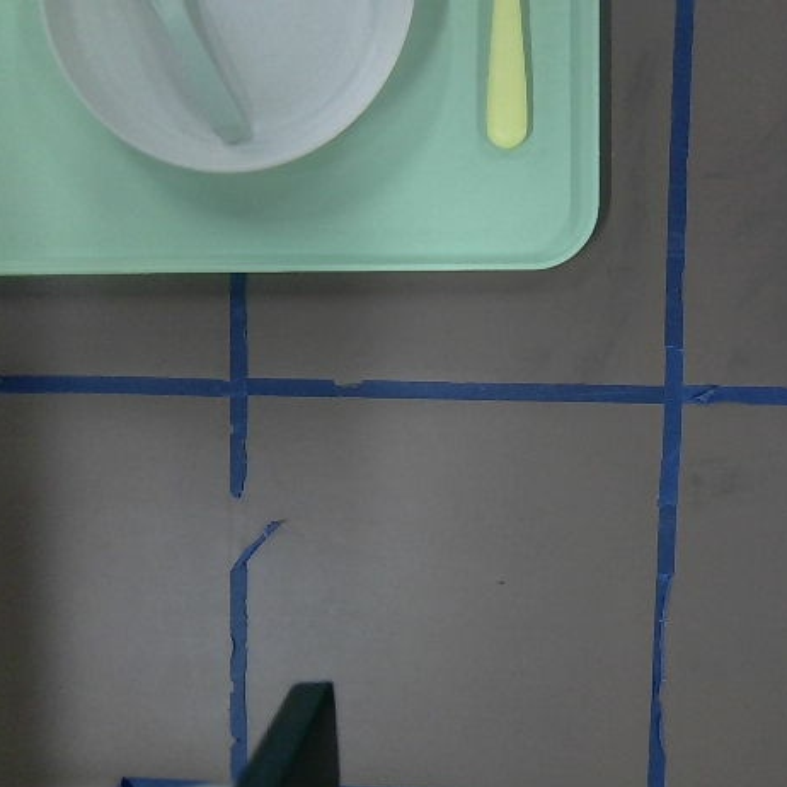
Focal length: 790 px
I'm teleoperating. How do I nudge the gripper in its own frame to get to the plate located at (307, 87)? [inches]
left by 5.0; up by 8.1; forward by 11.5
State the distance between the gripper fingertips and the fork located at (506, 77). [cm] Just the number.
35.6
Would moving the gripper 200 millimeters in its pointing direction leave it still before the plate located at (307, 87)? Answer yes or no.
Yes
